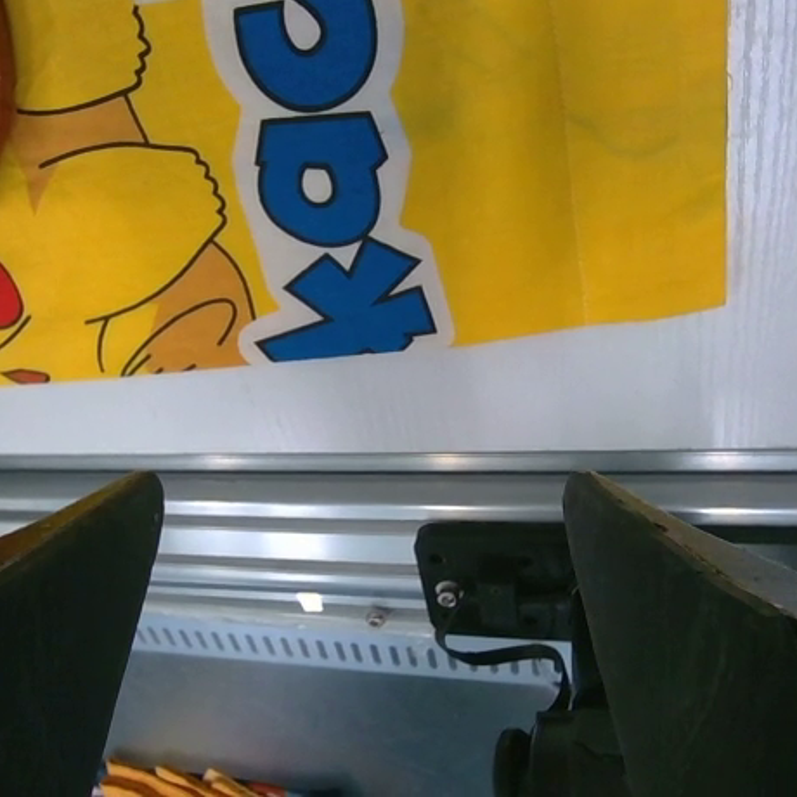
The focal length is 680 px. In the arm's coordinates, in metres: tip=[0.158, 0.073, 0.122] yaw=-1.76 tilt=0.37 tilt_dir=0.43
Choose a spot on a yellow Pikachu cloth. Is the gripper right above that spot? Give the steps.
Yellow Pikachu cloth: at (267, 163)
Spot straight below the gripper: (433, 276)
Error right in the image ≈ -0.058 m
Error up in the image ≈ 0.037 m
Image right, in the arm's axes = (cos(yaw), sin(yaw)) = (cos(-1.76), sin(-1.76)) = (-0.188, -0.982)
Image up, in the arm's axes = (-sin(yaw), cos(yaw)) = (0.982, -0.188)
Move = error right * image right + error up * image up = -0.058 * (-0.188, -0.982) + 0.037 * (0.982, -0.188) = (0.047, 0.050) m
Goal = tip + move = (0.158, 0.073) + (0.047, 0.050) = (0.205, 0.123) m
Length of the move = sqrt(0.047^2 + 0.050^2) = 0.069 m
Lined up (within 0.02 m)? 0.069 >= 0.02, so no
